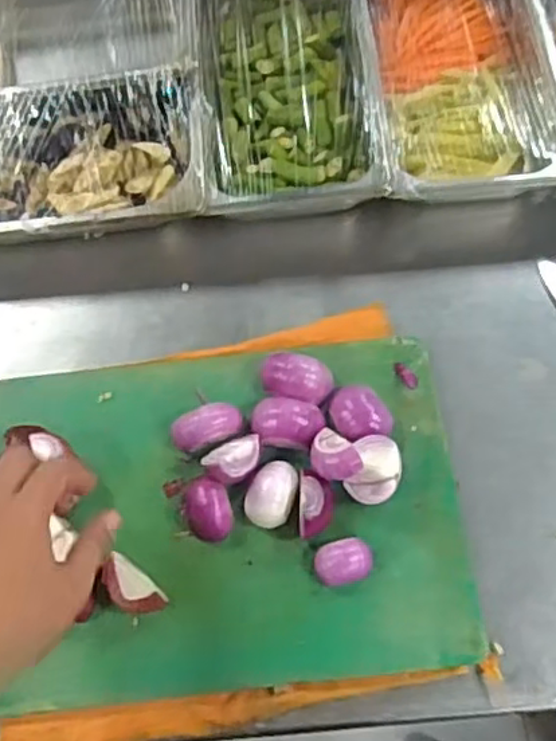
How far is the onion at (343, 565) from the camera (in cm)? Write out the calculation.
Edges: (313, 562), (373, 562)
Real span ≈ 4.4 cm
Apparent span = 373 - 313 = 60 px
Focal length ≈ 760 px
Depth = focal length · real span / apparent span = 760 · 4.4 / 60 = 55.7 cm
